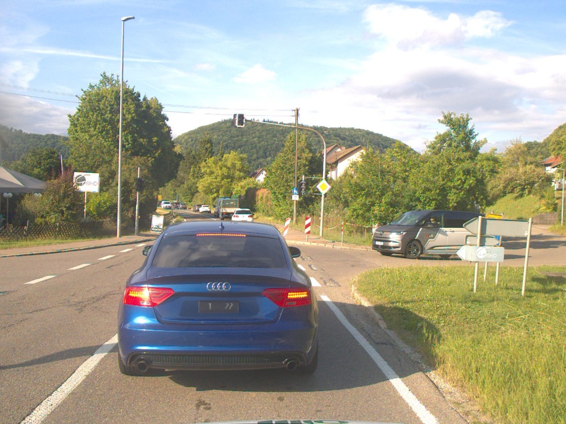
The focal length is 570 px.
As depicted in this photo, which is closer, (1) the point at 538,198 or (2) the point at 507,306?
(2) the point at 507,306

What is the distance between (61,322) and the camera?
785 centimetres

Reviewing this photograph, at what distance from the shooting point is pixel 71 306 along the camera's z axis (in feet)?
30.2

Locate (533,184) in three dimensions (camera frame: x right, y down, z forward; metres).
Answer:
(30.06, -3.18, 69.09)

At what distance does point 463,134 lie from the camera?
2810cm

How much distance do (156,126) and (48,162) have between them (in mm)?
24656

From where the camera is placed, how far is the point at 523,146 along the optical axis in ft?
259

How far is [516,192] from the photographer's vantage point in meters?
69.3

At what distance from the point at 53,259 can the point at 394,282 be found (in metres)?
11.7

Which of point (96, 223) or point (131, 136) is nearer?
point (96, 223)

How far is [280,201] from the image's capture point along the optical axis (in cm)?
5838

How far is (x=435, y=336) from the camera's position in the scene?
677 cm

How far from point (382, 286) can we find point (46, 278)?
779 centimetres

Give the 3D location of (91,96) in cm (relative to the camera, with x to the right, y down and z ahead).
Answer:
(-2374, -1369, 7038)

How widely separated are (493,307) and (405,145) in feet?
66.0

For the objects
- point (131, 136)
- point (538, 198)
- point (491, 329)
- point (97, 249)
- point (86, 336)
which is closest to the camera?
point (86, 336)

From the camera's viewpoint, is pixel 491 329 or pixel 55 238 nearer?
pixel 491 329

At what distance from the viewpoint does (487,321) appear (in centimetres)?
796

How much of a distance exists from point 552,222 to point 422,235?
3946cm

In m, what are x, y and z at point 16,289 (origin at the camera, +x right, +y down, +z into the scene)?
(-5.37, 1.49, 11.41)

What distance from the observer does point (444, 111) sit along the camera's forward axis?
94.7 feet

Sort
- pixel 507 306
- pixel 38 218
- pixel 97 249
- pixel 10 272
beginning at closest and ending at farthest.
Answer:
pixel 507 306 < pixel 10 272 < pixel 97 249 < pixel 38 218

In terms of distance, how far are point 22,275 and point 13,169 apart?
30260 millimetres
